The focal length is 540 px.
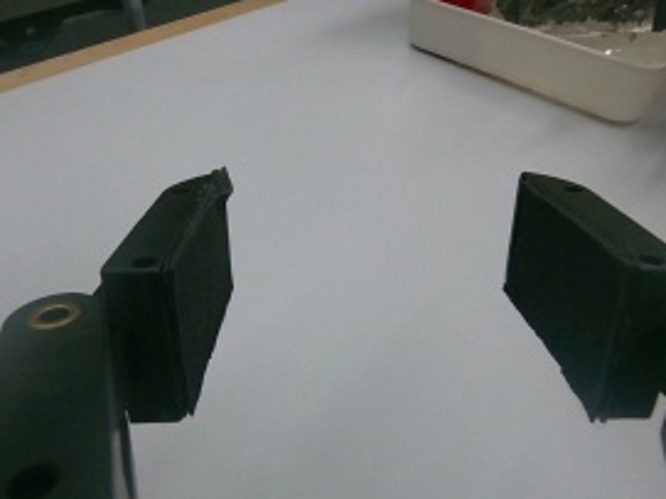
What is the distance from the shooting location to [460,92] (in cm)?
42.6

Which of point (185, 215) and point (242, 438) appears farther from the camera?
point (242, 438)

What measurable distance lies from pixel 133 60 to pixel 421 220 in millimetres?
295

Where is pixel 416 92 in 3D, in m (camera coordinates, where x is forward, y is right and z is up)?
(0.423, 0.067, 0.126)

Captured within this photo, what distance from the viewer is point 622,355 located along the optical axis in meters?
0.081

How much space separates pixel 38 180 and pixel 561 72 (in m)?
0.371

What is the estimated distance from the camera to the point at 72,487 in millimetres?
50

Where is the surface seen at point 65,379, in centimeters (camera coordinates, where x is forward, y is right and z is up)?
(6.2, -3.1, -1.5)

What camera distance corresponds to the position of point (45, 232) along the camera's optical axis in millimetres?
287

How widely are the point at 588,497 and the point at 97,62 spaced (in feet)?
1.478

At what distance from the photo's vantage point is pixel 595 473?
205 millimetres

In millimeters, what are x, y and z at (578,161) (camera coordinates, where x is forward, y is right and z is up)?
(359, 167, 60)

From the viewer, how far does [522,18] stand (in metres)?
0.419

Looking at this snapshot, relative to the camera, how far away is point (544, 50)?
39.7 cm

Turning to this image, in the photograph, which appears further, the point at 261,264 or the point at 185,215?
the point at 261,264

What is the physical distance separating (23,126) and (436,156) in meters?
0.282

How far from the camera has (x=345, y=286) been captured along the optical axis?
0.879 ft

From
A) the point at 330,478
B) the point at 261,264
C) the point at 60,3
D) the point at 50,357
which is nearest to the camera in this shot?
the point at 50,357

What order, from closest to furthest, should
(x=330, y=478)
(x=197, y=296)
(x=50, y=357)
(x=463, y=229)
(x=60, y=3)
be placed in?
(x=50, y=357) → (x=197, y=296) → (x=330, y=478) → (x=463, y=229) → (x=60, y=3)

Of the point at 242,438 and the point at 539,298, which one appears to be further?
the point at 242,438

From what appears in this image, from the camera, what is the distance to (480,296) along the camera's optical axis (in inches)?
10.53

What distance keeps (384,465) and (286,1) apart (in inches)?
20.11

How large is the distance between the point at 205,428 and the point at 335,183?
0.562 feet
